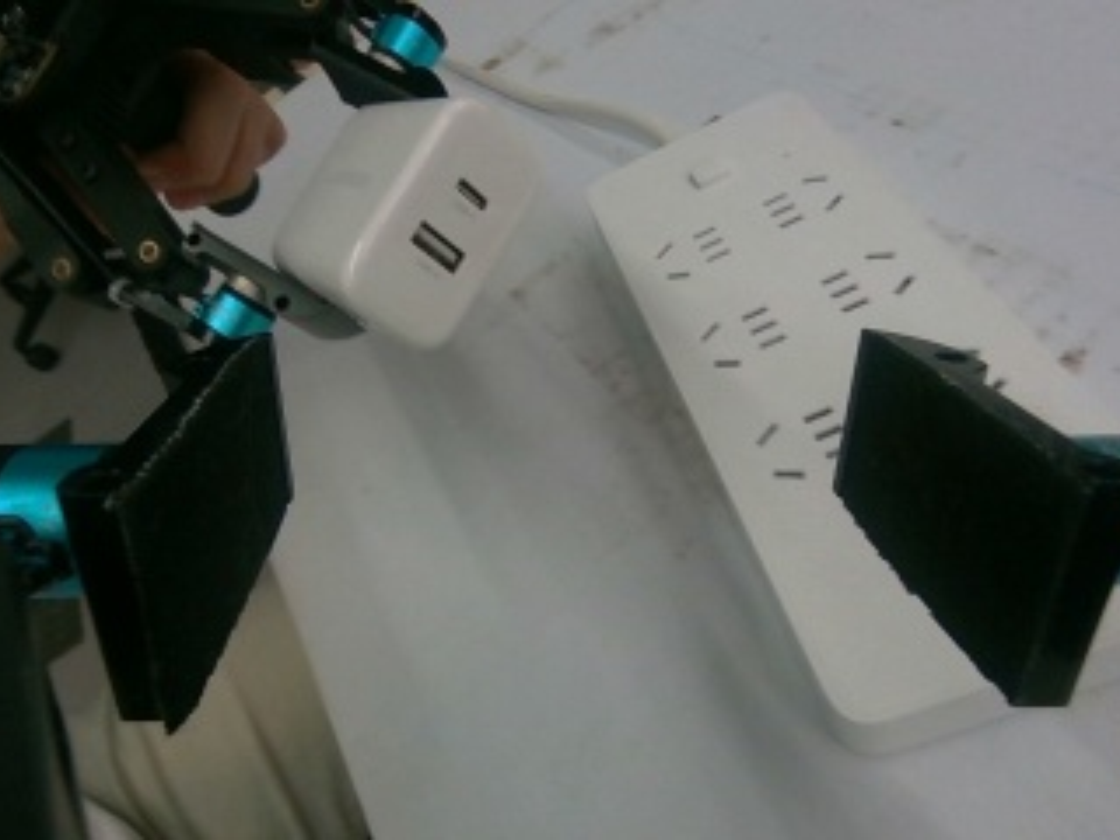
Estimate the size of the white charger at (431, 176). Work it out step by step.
True span ≈ 4.8 cm
Edge pixels: (347, 309), (478, 102)
Span in the image = √((478 − 347)² + (309 − 102)²) = 245 px
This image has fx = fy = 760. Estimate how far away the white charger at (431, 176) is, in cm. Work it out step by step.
Distance from the camera = focal length × true span ÷ span in the image = 760 × 4.8 ÷ 245 = 14.9 cm
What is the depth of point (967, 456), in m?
0.09
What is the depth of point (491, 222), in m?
0.16
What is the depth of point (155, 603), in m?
0.08
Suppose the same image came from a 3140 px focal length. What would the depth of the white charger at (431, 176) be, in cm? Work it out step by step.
Distance from the camera = focal length × true span ÷ span in the image = 3140 × 4.8 ÷ 245 = 61.5 cm
